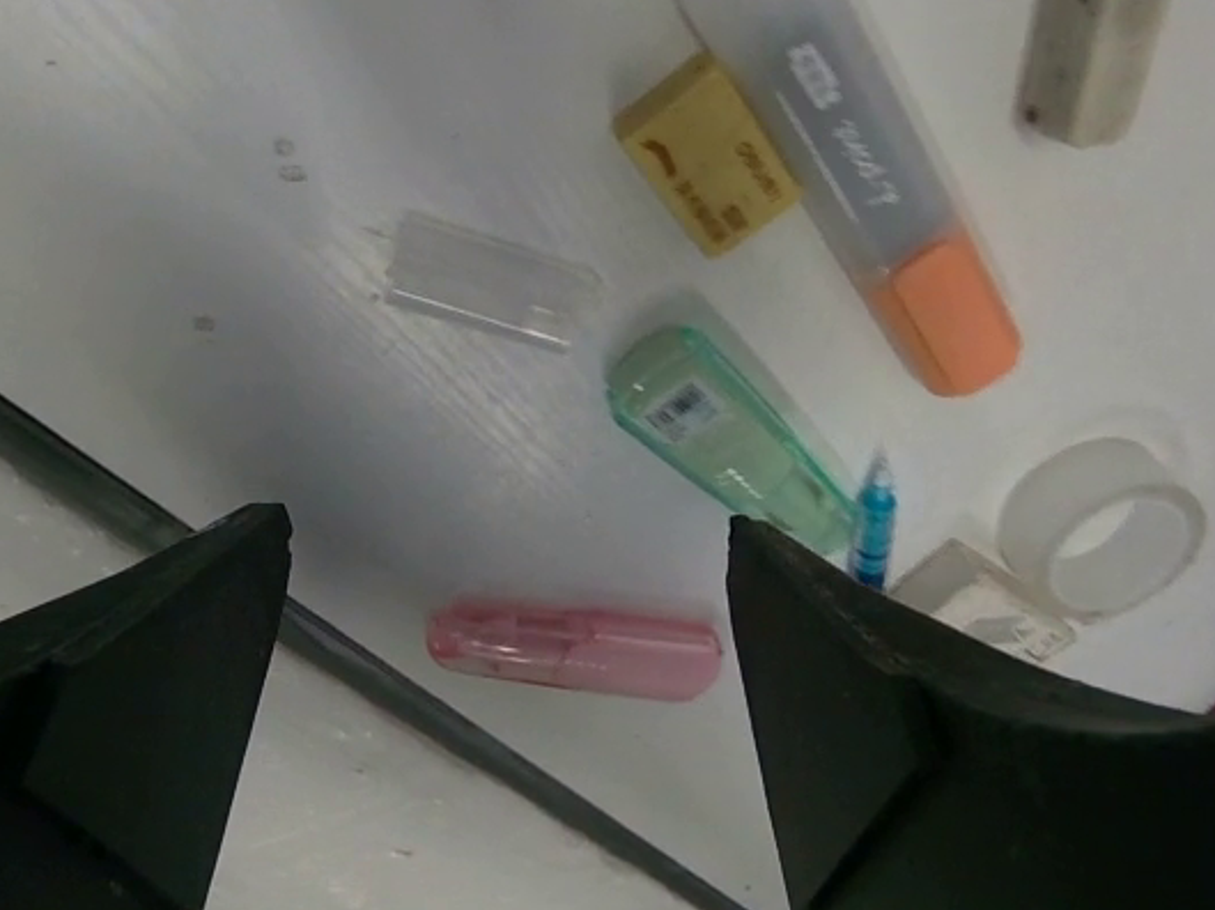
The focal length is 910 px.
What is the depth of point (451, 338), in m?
0.196
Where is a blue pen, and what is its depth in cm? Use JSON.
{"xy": [876, 495], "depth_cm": 23.6}
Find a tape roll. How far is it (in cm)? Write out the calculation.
Pixel: (1101, 488)
Opposite edges: (1042, 588), (1161, 464)
Span in pixels = sqrt((1161 - 1042)^2 + (588 - 464)^2) = 172 px
Real span ≈ 4.5 cm
Depth = focal length * real span / span in pixels = 910 * 4.5 / 172 = 23.8 cm
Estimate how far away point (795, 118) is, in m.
0.161
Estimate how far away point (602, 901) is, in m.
0.355
